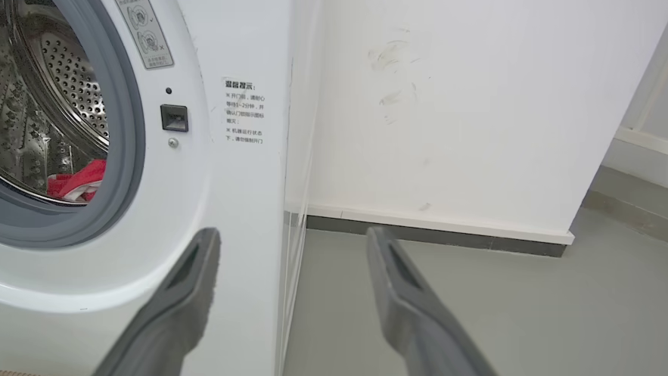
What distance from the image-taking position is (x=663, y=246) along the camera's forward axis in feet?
3.722

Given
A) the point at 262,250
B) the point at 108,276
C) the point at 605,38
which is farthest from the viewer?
the point at 605,38

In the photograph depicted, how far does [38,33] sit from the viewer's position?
654 millimetres

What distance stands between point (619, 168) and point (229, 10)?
149.1 centimetres

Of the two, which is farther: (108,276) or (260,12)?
(108,276)

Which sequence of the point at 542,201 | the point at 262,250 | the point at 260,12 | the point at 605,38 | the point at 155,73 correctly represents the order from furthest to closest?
the point at 542,201
the point at 605,38
the point at 262,250
the point at 155,73
the point at 260,12

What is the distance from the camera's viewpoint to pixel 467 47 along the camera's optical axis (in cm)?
82.4

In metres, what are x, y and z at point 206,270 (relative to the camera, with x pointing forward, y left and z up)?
(0.090, 0.032, -0.021)

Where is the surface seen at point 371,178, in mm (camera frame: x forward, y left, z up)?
(974, -92, 23)

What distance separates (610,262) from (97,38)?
4.029 ft

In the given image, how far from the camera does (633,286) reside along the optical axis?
956mm

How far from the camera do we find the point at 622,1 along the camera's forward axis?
2.523 feet

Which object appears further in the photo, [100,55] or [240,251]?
[240,251]

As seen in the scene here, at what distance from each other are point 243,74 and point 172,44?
0.213 ft

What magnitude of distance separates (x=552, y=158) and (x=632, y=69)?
220 mm

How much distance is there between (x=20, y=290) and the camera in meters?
0.409

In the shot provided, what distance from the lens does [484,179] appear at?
954 mm

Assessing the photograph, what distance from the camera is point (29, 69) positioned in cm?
67.0

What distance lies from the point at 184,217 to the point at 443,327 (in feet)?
1.051

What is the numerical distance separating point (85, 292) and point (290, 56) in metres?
0.373

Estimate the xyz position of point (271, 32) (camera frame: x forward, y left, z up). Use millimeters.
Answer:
(261, 44, 107)

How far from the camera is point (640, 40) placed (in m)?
0.797

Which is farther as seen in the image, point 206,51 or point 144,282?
point 144,282
